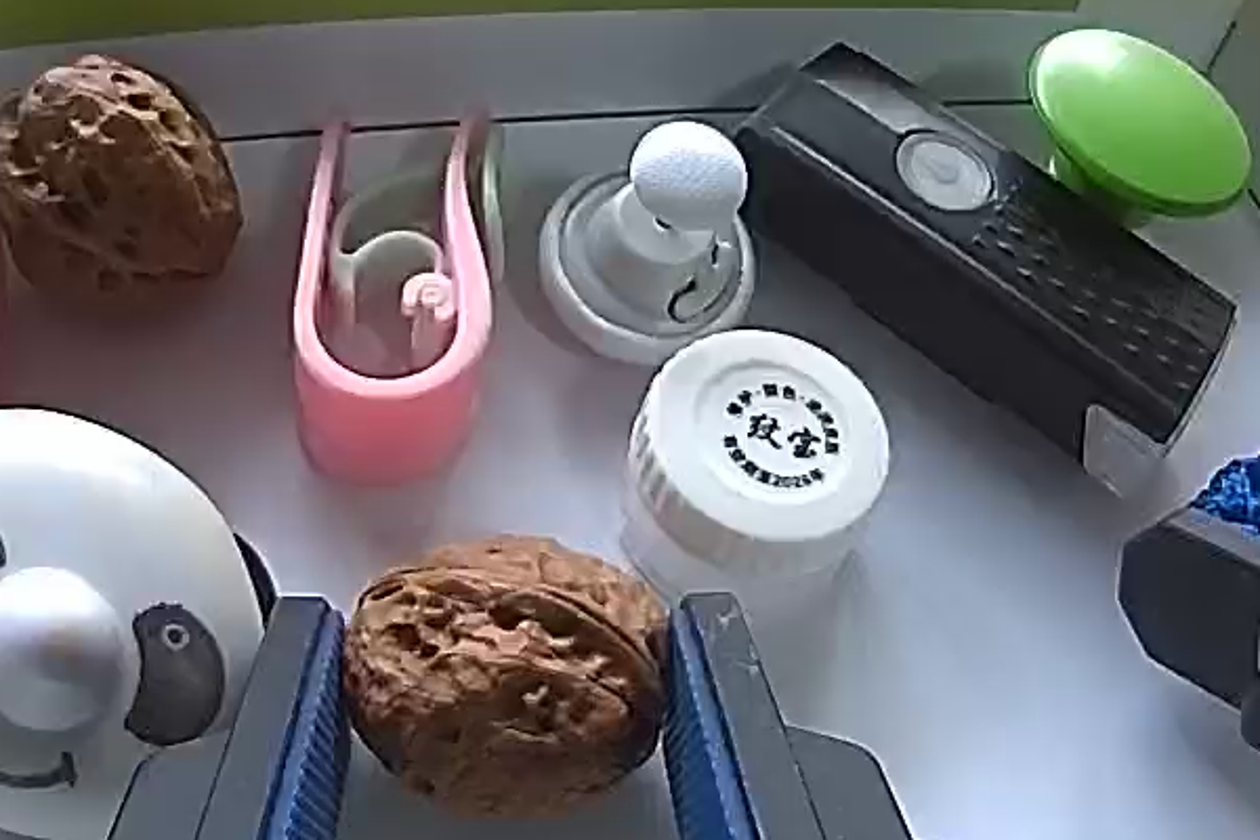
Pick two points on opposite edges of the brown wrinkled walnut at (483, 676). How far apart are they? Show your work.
Actual size ≈ 2.8 cm
Opposite edges: (343, 676), (664, 676)
Size in the image = 664 - 343 = 321 px
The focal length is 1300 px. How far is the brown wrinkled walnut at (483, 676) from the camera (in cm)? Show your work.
Distance = focal length * actual size / size in the image = 1300 * 2.8 / 321 = 11.3 cm
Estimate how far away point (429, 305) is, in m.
0.14
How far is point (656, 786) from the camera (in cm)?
12.5
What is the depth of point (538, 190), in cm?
17.1
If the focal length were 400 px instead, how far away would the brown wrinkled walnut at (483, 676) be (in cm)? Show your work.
Distance = focal length * actual size / size in the image = 400 * 2.8 / 321 = 3.5 cm
